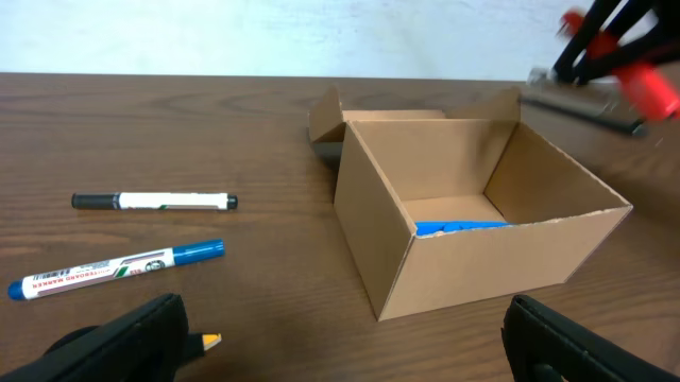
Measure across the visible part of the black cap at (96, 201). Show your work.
Physical size ≈ 3.7 cm
Edges: (71, 201), (116, 201)
Apparent size = 116 − 71 = 45 px
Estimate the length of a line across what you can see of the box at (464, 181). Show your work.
Physical size ≈ 22.2 cm
Edges: (334, 208), (572, 159)
Apparent size = √((572 − 334)² + (208 − 159)²) = 243 px
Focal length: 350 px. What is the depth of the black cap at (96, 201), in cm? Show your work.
Depth = focal length × physical size ÷ apparent size = 350 × 3.7 ÷ 45 = 28.8 cm
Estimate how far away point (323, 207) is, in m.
0.36
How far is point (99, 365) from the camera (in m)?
0.06
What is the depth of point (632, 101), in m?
0.22
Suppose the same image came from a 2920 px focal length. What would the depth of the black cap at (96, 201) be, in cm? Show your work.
Depth = focal length × physical size ÷ apparent size = 2920 × 3.7 ÷ 45 = 240.1 cm
